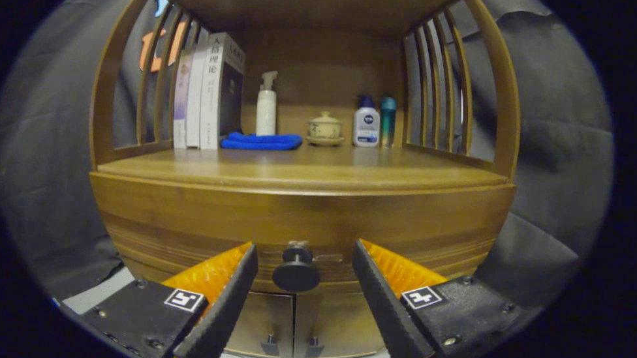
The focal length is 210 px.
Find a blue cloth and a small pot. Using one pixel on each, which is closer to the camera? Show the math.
Blue cloth: pixel (275, 141), depth ≈ 36.5 cm
Small pot: pixel (324, 127), depth ≈ 42.6 cm
Compare the depths: 36.5 < 42.6
Closer: blue cloth
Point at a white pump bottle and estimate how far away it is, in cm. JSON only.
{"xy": [265, 104], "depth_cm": 44.8}
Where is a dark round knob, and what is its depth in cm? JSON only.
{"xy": [295, 274], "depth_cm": 12.3}
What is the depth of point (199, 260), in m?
0.173
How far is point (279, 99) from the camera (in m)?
0.491
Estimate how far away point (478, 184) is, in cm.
16.9
